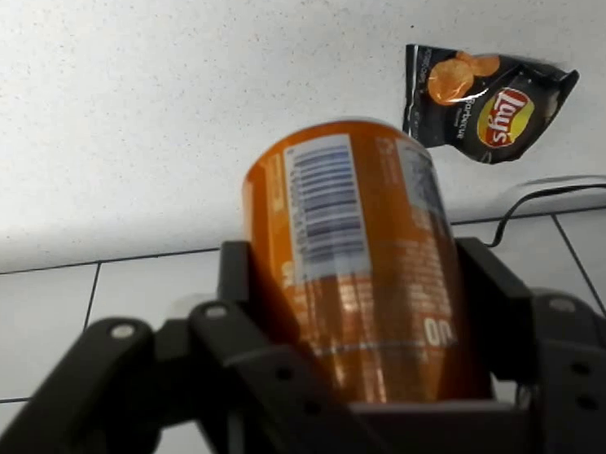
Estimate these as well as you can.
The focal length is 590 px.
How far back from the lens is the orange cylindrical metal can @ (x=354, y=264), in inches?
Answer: The camera is 5.4 in from the orange cylindrical metal can @ (x=354, y=264).
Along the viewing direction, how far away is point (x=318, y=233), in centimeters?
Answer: 14.3 cm or so.
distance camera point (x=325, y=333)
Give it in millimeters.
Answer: Close to 131 mm.
